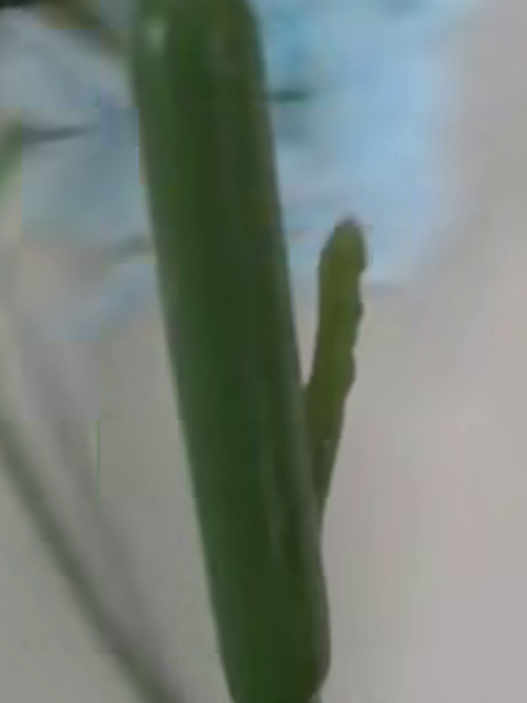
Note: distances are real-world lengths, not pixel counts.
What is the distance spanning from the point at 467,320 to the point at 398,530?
6.3 centimetres

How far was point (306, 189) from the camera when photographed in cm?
24.1

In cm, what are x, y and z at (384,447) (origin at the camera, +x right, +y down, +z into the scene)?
(3.3, 2.6, 26.6)

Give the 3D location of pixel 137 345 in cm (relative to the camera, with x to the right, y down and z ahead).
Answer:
(-3.5, -0.2, 27.3)

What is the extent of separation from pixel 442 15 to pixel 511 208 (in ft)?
0.167

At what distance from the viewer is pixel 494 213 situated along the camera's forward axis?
0.241 metres

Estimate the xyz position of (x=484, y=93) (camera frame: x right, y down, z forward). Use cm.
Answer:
(5.5, -6.4, 23.3)

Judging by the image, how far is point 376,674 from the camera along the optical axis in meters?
0.286

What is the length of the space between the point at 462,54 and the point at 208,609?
0.174m

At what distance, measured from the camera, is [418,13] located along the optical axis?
0.748ft

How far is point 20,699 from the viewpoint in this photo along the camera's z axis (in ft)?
1.041

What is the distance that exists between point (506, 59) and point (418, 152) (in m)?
0.031

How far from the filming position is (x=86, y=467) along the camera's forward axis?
0.288 metres

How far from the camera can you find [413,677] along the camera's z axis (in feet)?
0.930

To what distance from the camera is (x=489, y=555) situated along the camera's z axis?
0.878ft

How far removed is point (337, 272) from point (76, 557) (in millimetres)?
121

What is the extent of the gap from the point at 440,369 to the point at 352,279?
34mm

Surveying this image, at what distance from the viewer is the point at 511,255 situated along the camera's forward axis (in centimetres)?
24.3
